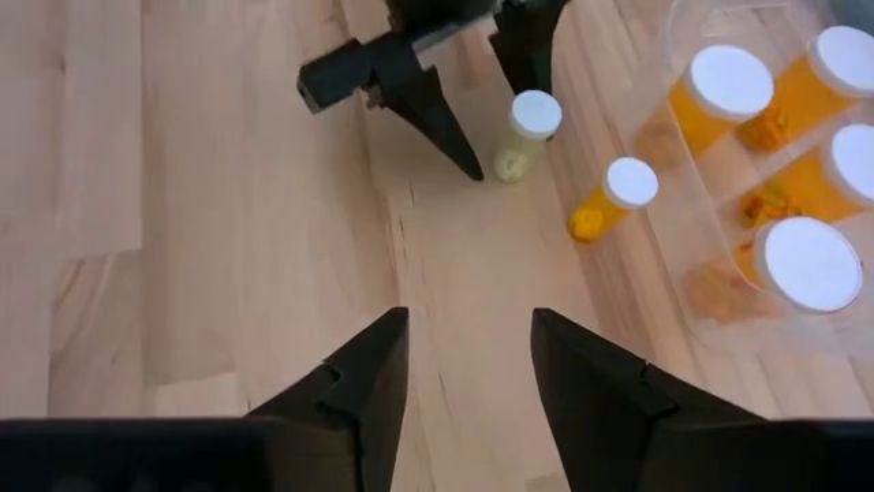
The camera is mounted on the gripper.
**Question:** One statement says the white cap at (729, 81) is right of the image centre; another says it is left. Which should be rejected, the second or the first?
**Answer:** The second.

**Question:** After a horizontal flip of the picture, which one should I tell a viewer is the rightmost, the bottle at (536, 114) or the white cap at (729, 81)?
**Answer:** The bottle.

